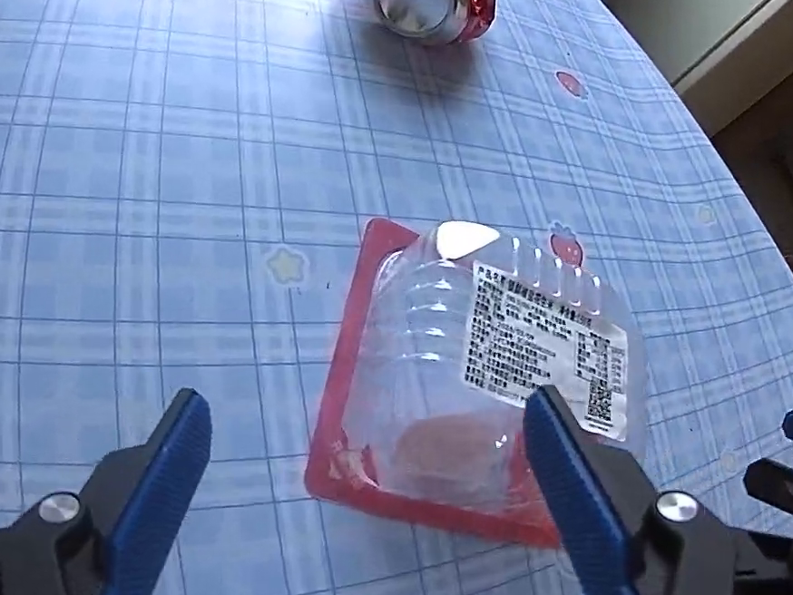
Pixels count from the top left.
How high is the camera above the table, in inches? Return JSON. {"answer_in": 7.6}
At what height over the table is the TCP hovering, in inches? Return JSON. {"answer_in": 2.9}
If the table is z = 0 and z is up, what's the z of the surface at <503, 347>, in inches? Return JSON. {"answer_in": 1.8}
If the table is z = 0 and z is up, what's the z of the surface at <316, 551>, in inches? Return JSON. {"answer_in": 0.0}
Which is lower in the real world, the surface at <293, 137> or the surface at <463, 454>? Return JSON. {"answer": "surface at <293, 137>"}
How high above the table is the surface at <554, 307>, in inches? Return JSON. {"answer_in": 1.8}
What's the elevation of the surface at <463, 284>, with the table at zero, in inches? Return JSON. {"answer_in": 1.9}
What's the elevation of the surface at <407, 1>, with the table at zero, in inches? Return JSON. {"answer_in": 1.1}
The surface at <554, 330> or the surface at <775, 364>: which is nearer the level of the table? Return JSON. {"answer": "surface at <775, 364>"}
